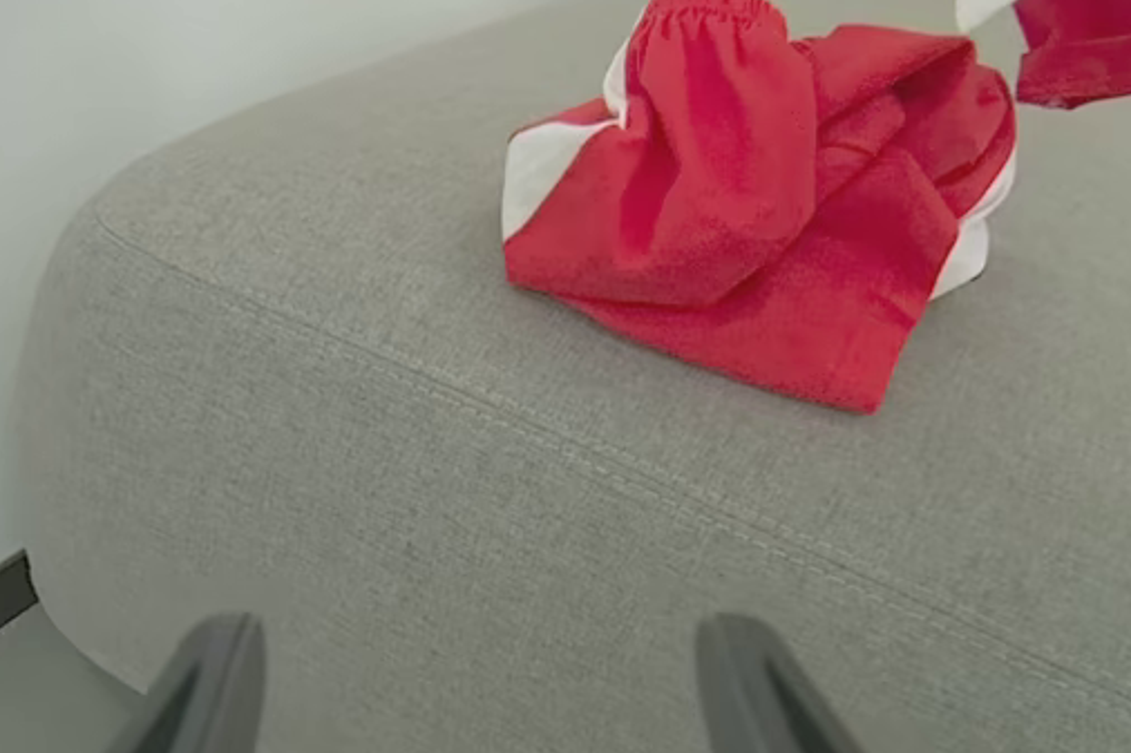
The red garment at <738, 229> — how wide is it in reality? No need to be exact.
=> About 11 centimetres
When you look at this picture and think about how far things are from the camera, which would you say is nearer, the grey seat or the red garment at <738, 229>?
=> The red garment
